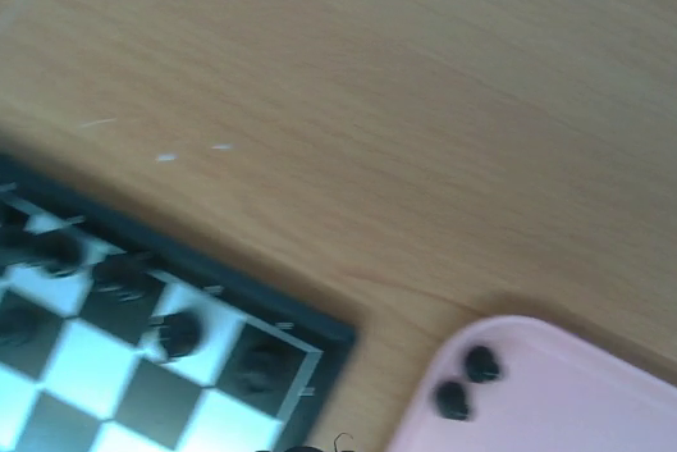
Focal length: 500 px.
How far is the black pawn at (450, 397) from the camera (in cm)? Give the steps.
Physical span: about 1.6 cm
Opposite edges: (446, 382), (456, 421)
Apparent span = sqrt((456 - 446)^2 + (421 - 382)^2) = 40 px
Depth = focal length * physical span / apparent span = 500 * 1.6 / 40 = 20.0 cm
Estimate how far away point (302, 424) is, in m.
0.201
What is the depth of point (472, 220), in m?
0.211
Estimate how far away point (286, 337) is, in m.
0.200
